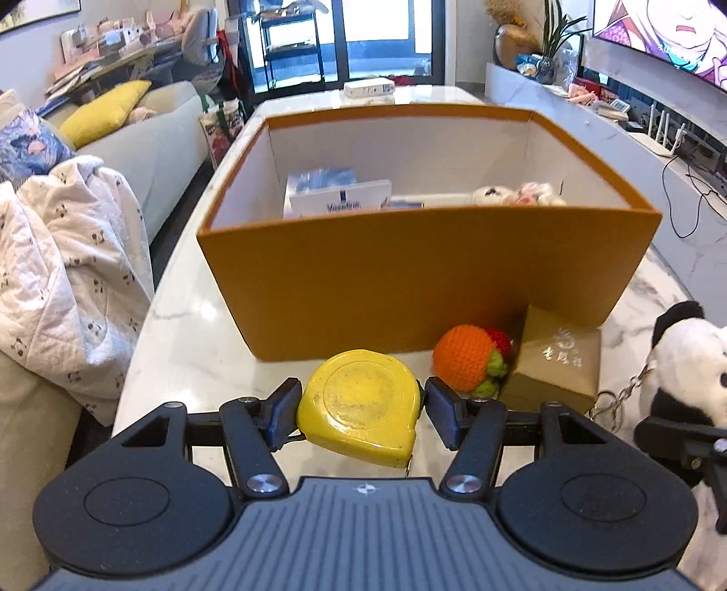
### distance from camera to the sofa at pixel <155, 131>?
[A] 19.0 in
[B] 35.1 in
B

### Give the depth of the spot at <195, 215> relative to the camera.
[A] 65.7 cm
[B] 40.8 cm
B

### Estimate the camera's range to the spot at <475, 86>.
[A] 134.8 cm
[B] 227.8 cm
B

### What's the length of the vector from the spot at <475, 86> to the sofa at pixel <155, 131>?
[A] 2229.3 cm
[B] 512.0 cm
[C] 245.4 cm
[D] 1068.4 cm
C

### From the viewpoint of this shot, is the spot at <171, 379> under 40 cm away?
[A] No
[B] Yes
B

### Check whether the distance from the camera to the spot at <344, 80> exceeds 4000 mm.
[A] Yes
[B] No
B

